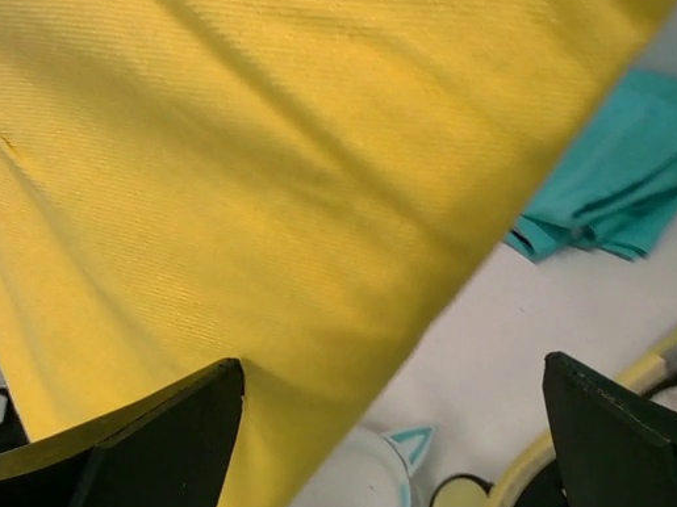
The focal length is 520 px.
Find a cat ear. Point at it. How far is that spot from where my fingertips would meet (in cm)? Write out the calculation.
Where the fingertips would meet: at (393, 366), depth ~ 14.9 cm
Cat ear: at (413, 443), depth ~ 42.7 cm
Forward = object depth - fingertip depth = 42.7 - 14.9 = 27.8 cm
Right of the fingertips ~ 0.7 cm
Down from the fingertips ~ 9.9 cm
Distance = sqrt(forward**2 + right**2 + down**2) = sqrt(27.8**2 + 0.7**2 + 9.9**2) = 29.5 cm
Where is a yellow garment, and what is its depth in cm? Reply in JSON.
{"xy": [255, 171], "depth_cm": 12.8}
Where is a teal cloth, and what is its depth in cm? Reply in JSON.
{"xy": [664, 132], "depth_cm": 53.0}
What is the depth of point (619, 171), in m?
0.522
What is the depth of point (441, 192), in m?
0.115
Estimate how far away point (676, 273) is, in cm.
46.8
